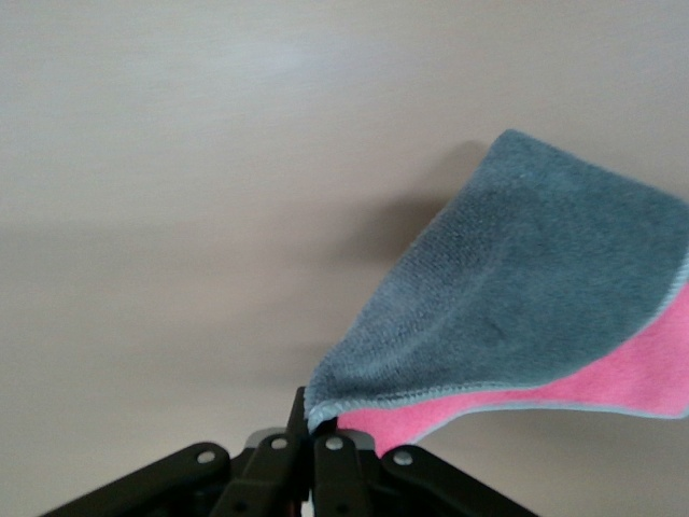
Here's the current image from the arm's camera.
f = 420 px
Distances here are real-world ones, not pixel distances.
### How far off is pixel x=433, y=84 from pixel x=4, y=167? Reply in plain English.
I'd say 8.6 in.

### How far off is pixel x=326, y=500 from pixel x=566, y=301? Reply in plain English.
I'd say 5.3 in.

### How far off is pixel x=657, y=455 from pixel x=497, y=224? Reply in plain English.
I'd say 6.9 in.

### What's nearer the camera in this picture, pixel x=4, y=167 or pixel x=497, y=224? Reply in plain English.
Pixel x=497, y=224 is nearer the lens.

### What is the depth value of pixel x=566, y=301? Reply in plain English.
Depth: 6.9 in.

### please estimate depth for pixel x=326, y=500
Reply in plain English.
About 3.4 in from the camera.

